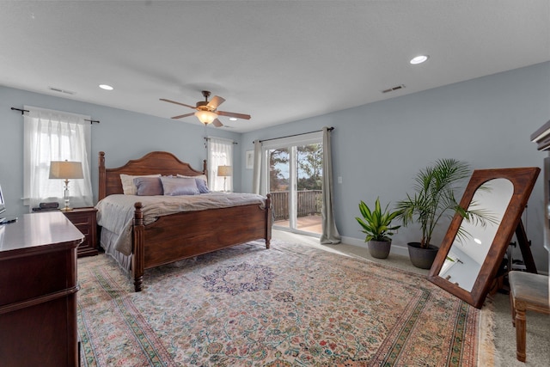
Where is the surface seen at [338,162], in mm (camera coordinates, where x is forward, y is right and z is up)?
(4344, 1188, 404)

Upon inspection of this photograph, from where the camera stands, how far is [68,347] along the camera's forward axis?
3.25 feet

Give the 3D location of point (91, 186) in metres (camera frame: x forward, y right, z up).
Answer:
(3.93, -3.12, -0.06)

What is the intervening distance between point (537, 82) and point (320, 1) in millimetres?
2772

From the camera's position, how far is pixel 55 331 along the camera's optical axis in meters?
0.97

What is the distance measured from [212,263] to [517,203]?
3.41 metres

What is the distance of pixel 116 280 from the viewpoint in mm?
2602

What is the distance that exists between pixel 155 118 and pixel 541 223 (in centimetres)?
604

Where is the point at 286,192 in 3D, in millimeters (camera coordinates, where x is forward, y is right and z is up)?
(5527, 278, -206)

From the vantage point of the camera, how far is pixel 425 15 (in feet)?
6.03

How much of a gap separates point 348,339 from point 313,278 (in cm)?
103

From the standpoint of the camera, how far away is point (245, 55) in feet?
7.92

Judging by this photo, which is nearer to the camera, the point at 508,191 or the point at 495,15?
the point at 495,15

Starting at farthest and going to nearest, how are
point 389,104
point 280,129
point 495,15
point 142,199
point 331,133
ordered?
point 280,129, point 331,133, point 389,104, point 142,199, point 495,15

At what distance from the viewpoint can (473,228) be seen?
2537mm

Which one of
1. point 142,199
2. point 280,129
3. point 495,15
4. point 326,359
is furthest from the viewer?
point 280,129

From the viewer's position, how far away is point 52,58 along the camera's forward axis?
8.08 feet

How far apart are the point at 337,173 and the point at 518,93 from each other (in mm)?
2510

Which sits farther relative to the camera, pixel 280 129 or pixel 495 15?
pixel 280 129

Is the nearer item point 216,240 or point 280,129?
point 216,240

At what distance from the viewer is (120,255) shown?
280 cm

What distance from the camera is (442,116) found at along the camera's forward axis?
10.6ft

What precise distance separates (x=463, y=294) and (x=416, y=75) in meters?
2.49
